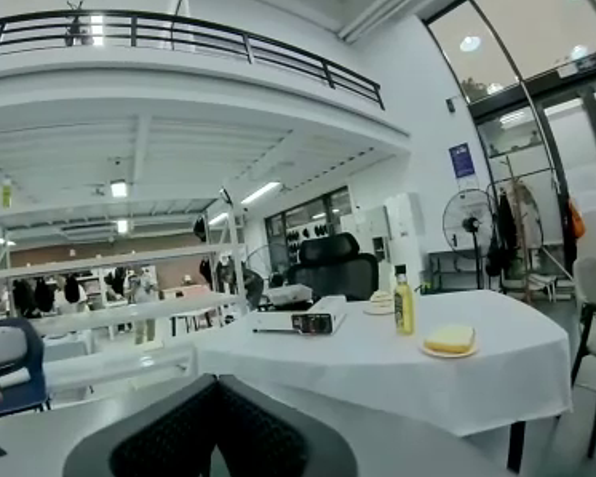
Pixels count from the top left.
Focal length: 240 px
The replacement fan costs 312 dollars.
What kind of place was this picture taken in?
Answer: It was taken indoors, in a large, white-walled workspace with a mezzanine.
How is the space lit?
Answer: It is brightly lit, with several white lights on the ceiling.
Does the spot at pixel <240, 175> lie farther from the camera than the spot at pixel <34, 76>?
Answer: yes
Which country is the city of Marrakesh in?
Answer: Marrakesh is in Morocco.
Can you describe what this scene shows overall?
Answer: A table with a white tablecloth holds a bottle of yellow liquid, a plate with what looks like sliced bread, and some pale equipment. Behind it are a black office chair, a standing fan and white shelving, with a railed upper level overhead. Dark gripper fingers reach in from the bottom of the picture.
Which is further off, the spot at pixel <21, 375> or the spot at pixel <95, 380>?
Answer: spot at pixel <95, 380>
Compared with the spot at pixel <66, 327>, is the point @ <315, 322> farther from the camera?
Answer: no
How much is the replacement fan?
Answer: The replacement fan costs 312 dollars.
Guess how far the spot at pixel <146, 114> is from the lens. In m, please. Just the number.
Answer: 1.651
